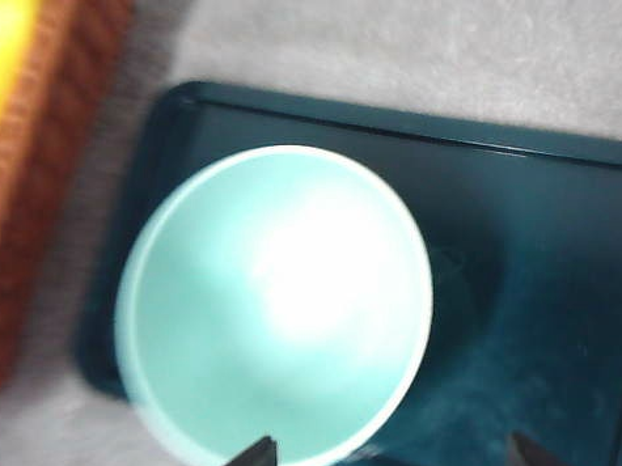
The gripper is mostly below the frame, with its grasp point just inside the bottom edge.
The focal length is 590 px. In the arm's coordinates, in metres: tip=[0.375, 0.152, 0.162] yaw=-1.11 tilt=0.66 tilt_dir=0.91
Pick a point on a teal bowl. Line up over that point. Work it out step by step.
Teal bowl: pixel (275, 300)
Going straight down, the gripper lands at: (486, 449)
Offset right in the picture: about -0.094 m
Offset up in the picture: about 0.065 m
Picture right, in the arm's axes = (cos(yaw), sin(yaw)) = (cos(-1.11), sin(-1.11)) = (0.445, -0.896)
Picture up, in the arm's axes = (-sin(yaw), cos(yaw)) = (0.896, 0.445)
Move = offset right * picture right + offset up * picture up = -0.094 * (0.445, -0.896) + 0.065 * (0.896, 0.445) = (0.016, 0.113) m
Goal = tip + move = (0.375, 0.152) + (0.016, 0.113) = (0.391, 0.265) m
Length of the move = sqrt(0.016^2 + 0.113^2) = 0.114 m
Lined up to begin with (within 0.02 m)? 0.114 >= 0.02, so no
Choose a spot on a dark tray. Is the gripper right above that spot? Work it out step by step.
Dark tray: pixel (563, 238)
Going straight down, the gripper lands at: (486, 449)
Offset right in the picture: about 0.034 m
Offset up in the picture: about 0.086 m
Picture right, in the arm's axes = (cos(yaw), sin(yaw)) = (cos(-1.11), sin(-1.11)) = (0.445, -0.896)
Picture up, in the arm's axes = (-sin(yaw), cos(yaw)) = (0.896, 0.445)
Move = offset right * picture right + offset up * picture up = 0.034 * (0.445, -0.896) + 0.086 * (0.896, 0.445) = (0.092, 0.008) m
Goal = tip + move = (0.375, 0.152) + (0.092, 0.008) = (0.467, 0.160) m
Length of the move = sqrt(0.092^2 + 0.008^2) = 0.092 m
Lined up (within 0.02 m)? 0.092 >= 0.02, so no
